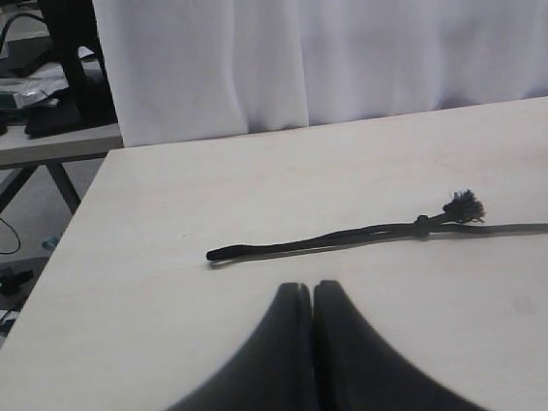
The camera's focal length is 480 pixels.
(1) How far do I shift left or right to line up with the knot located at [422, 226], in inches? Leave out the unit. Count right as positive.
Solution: 4.2
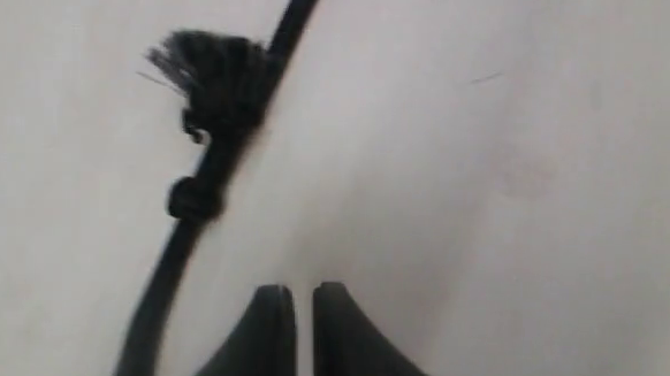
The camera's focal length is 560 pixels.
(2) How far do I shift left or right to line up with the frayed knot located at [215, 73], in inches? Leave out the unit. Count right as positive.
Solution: -1.3
